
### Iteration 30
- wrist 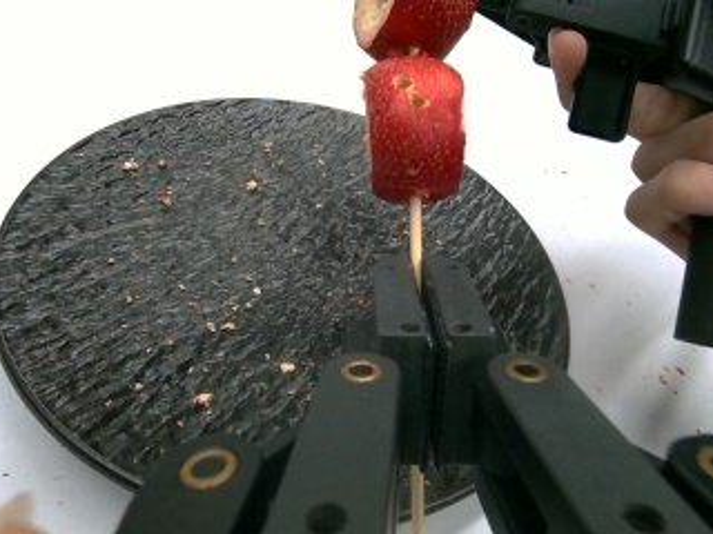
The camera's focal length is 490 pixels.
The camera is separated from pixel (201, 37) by 34 cm.
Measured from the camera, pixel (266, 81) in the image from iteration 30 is 31 cm away.
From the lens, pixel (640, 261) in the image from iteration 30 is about 27 cm away.

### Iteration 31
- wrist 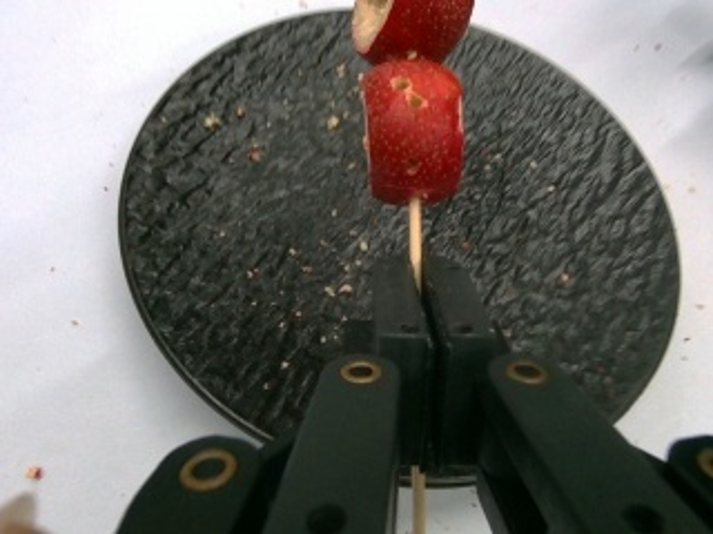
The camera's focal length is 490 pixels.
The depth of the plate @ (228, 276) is 17 cm.
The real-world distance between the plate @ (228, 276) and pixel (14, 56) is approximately 16 cm.
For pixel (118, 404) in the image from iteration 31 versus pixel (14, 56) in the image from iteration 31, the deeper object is pixel (14, 56) in the image from iteration 31.
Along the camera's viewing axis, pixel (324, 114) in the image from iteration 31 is 21 cm out.
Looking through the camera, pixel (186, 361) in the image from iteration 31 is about 14 cm away.
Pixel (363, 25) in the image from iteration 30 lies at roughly 10 cm from the camera.
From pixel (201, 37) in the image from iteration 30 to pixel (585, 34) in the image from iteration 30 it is 27 cm.
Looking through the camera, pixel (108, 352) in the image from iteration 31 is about 16 cm away.
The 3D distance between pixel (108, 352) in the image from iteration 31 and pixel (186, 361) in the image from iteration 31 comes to 4 cm.
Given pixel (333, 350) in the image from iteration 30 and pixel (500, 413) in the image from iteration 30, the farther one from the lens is pixel (333, 350) in the image from iteration 30.
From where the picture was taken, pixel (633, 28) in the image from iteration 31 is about 29 cm away.
